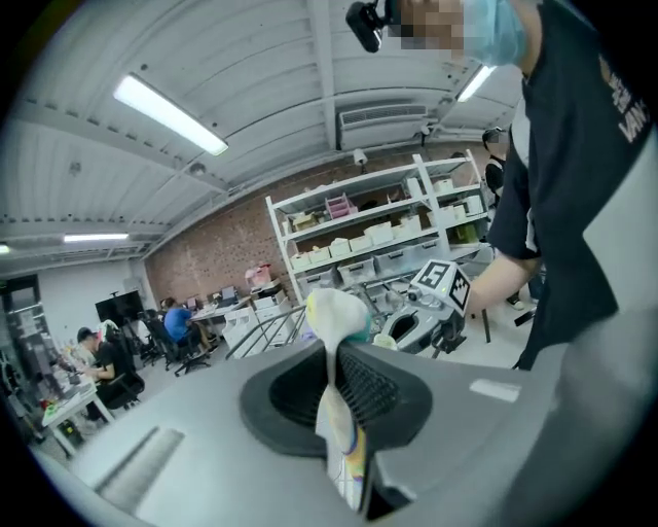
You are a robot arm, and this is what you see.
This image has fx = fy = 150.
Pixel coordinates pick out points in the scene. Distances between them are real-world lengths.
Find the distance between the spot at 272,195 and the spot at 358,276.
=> 6.4 feet
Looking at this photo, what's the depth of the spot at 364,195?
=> 7.5 feet
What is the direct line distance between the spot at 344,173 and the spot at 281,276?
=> 6.6 feet
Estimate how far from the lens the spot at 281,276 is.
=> 8.4 feet
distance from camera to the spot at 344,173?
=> 7.6 feet
